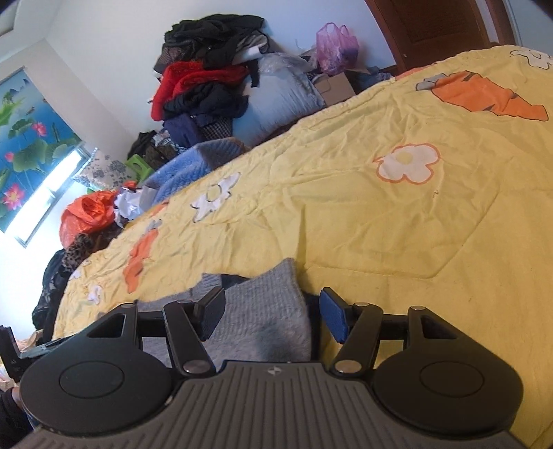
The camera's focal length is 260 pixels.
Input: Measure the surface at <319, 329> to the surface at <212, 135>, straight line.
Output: 4.8ft.
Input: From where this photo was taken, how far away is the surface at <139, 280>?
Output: 1.2ft.
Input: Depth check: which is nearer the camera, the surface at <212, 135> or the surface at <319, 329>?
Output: The surface at <319, 329>.
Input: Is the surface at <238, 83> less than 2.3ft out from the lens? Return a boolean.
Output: False
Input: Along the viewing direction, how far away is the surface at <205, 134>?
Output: 4.6ft.
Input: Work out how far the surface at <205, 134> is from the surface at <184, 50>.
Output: 2.0ft.
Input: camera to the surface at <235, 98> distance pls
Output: 4.5ft.
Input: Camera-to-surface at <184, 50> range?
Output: 4.1ft.
